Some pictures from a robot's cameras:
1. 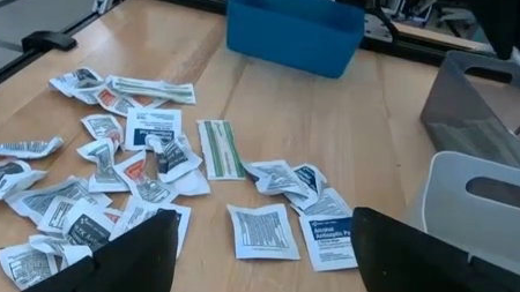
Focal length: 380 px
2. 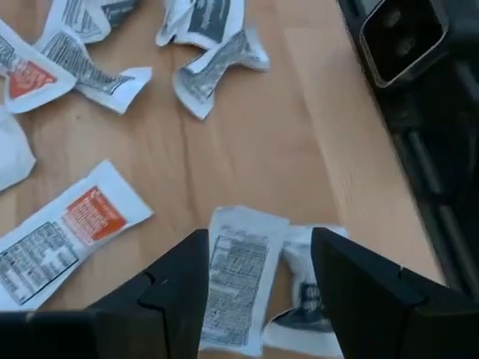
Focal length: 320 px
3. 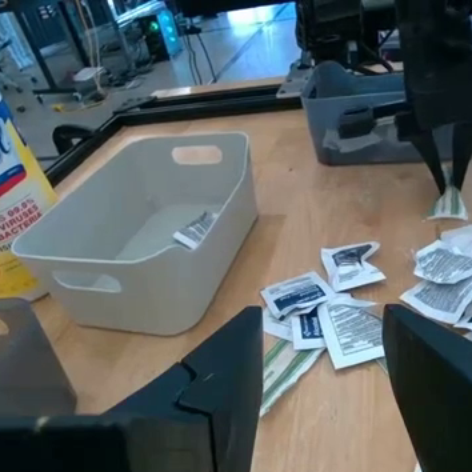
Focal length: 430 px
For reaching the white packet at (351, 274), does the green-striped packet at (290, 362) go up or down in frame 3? up
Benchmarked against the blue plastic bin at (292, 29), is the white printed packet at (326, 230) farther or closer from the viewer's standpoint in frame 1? closer
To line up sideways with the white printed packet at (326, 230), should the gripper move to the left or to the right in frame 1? right
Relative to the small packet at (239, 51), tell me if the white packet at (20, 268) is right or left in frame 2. left
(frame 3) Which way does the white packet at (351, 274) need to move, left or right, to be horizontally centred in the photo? left
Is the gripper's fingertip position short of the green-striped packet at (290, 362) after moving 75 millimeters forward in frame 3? yes
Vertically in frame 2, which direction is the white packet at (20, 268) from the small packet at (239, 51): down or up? down
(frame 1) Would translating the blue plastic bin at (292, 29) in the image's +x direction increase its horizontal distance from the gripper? yes
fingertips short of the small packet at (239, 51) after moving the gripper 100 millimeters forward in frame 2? no
